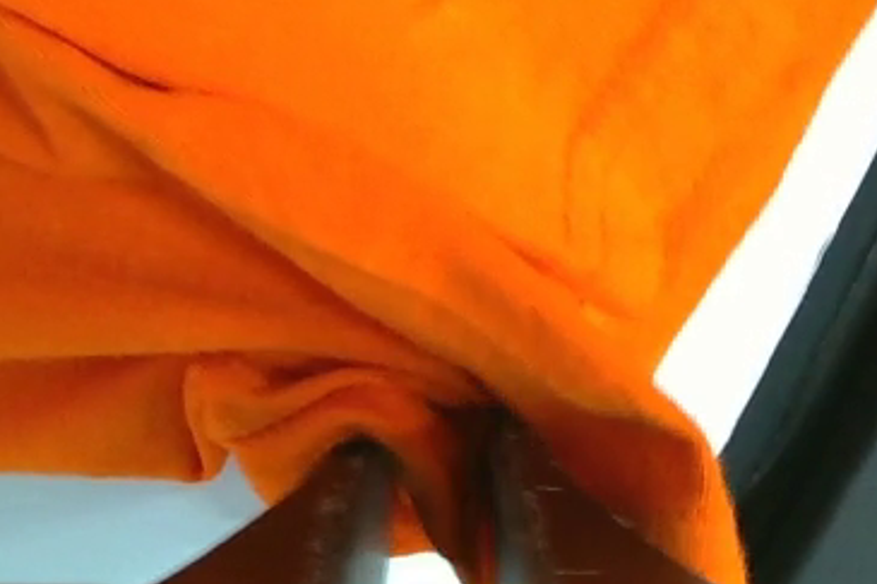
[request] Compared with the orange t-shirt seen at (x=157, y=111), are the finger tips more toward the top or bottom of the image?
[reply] Bottom.
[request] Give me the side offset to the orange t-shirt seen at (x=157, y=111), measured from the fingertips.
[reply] Left 32 millimetres.
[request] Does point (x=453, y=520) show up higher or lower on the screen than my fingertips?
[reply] Lower.
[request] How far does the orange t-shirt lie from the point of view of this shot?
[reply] ~114 millimetres.
